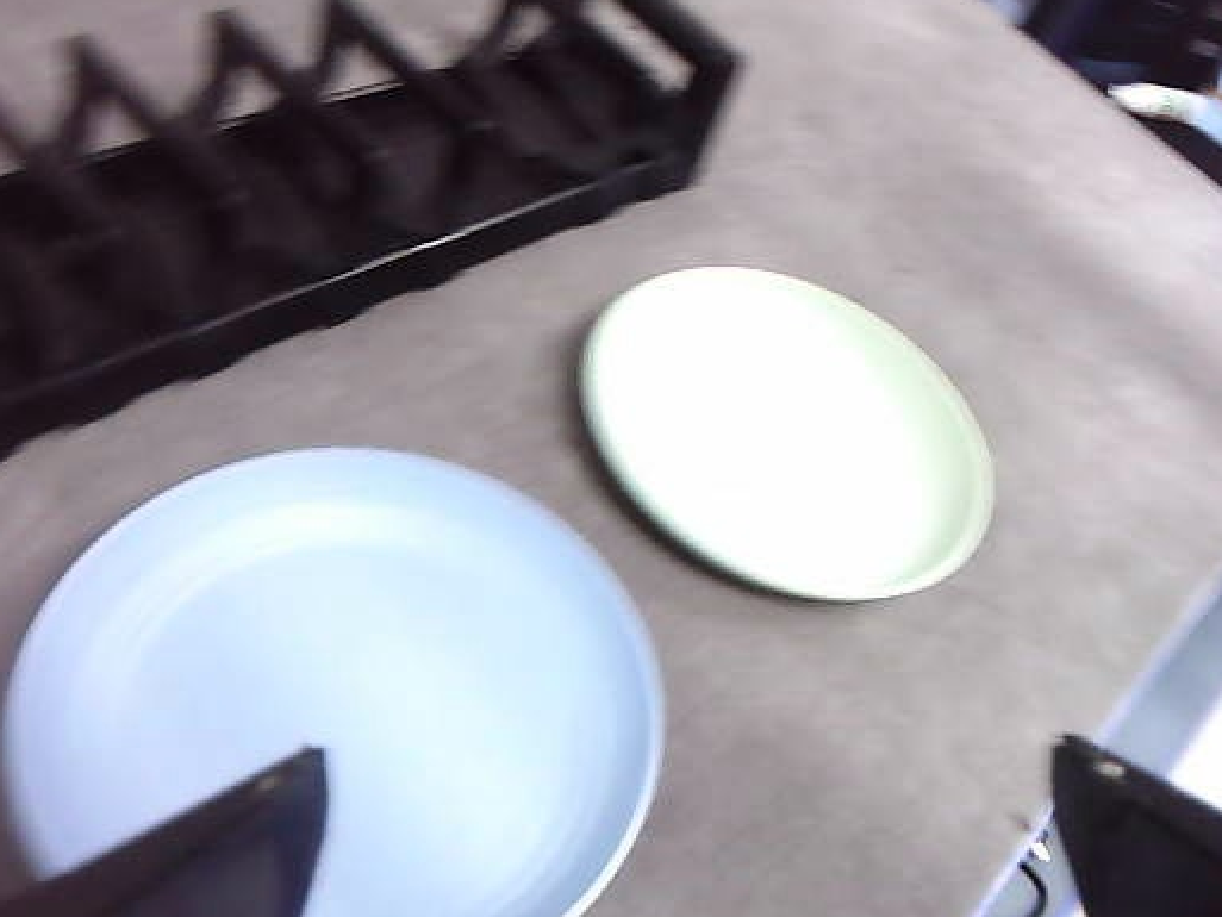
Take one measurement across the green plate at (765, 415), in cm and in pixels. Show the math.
True size ≈ 20.5 cm
Edges: (603, 312), (967, 555)
Size in pixels = √((967 − 603)² + (555 − 312)²) = 438 px
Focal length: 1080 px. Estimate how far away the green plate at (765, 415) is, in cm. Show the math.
Depth = focal length × true size ÷ size in pixels = 1080 × 20.5 ÷ 438 = 50.5 cm
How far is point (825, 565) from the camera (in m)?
0.49
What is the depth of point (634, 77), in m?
0.57
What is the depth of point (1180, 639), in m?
0.54
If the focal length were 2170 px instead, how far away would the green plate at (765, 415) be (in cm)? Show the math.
Depth = focal length × true size ÷ size in pixels = 2170 × 20.5 ÷ 438 = 101.6 cm
